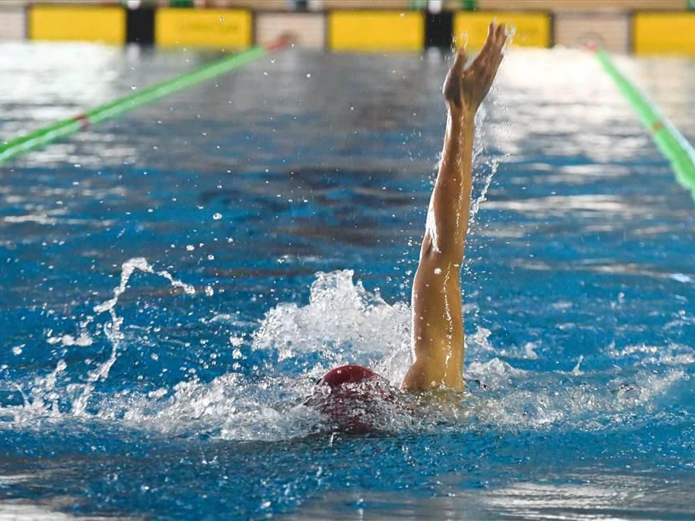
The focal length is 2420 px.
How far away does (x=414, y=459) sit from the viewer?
15.0 feet

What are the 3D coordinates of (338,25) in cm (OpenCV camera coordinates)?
(-12, -312, 3213)

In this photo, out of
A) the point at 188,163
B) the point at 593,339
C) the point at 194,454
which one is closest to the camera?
the point at 194,454

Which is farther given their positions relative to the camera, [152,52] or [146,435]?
[152,52]

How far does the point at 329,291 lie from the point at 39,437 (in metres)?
2.39

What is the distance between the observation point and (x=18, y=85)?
1874 centimetres

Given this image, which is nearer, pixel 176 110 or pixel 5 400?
pixel 5 400

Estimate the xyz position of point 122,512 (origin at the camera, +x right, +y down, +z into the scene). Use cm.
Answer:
(-38, 42, 405)

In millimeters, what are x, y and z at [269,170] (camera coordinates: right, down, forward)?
(-361, -418, 11220)

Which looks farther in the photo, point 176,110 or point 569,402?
point 176,110

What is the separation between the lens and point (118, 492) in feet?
13.9

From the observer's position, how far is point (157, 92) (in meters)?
17.6

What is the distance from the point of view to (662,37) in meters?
31.3

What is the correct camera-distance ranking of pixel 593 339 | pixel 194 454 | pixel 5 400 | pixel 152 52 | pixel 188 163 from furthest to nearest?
pixel 152 52 > pixel 188 163 > pixel 593 339 > pixel 5 400 > pixel 194 454

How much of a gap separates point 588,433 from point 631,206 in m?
5.18

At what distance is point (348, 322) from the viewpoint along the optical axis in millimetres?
6715

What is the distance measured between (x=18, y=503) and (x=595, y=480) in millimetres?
1067

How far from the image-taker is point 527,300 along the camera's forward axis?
740cm

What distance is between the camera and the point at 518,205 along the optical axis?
9958mm

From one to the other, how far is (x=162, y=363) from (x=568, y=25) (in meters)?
26.4

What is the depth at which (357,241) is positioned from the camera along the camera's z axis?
28.1 ft

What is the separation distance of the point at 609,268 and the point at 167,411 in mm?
3170

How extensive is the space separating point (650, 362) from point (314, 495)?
2.16 meters
